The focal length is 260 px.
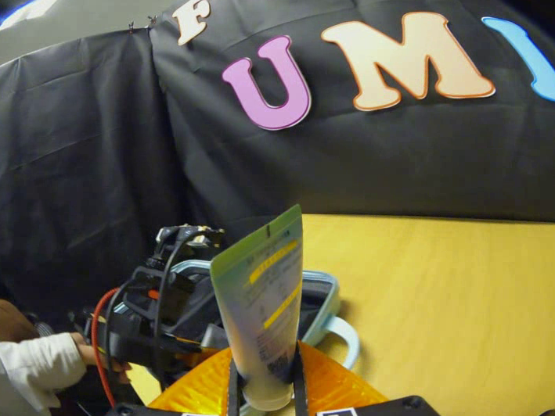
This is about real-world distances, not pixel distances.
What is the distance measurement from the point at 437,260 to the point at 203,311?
0.471 meters

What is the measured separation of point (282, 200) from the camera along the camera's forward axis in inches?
31.93

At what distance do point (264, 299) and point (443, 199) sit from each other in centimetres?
60.3

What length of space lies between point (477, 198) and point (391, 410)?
0.610 m

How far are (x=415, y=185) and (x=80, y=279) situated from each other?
1165 millimetres

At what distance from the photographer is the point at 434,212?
549mm

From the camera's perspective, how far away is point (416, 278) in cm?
39.4

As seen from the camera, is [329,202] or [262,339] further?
[329,202]

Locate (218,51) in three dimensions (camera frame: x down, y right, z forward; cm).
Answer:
(-61.8, -18.8, 68.3)

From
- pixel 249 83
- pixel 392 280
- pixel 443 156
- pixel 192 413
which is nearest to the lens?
pixel 192 413

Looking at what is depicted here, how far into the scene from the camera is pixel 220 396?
0.076 metres

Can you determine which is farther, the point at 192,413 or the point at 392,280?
the point at 392,280

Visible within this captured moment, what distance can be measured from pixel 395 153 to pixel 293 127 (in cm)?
28.8

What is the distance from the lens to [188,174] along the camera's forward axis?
969mm

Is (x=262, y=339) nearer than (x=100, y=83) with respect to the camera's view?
Yes

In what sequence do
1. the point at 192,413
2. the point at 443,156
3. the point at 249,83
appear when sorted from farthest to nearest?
the point at 249,83, the point at 443,156, the point at 192,413

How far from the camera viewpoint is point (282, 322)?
95 mm

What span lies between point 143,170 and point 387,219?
33.99 inches

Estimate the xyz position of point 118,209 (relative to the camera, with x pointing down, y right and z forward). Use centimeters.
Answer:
(-1.2, -61.0, 83.2)

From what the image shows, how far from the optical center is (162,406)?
63mm

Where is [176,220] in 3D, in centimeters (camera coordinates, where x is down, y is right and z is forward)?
(4.8, -40.2, 94.3)

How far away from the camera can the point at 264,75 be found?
63.3 cm

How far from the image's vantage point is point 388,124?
20.97 inches
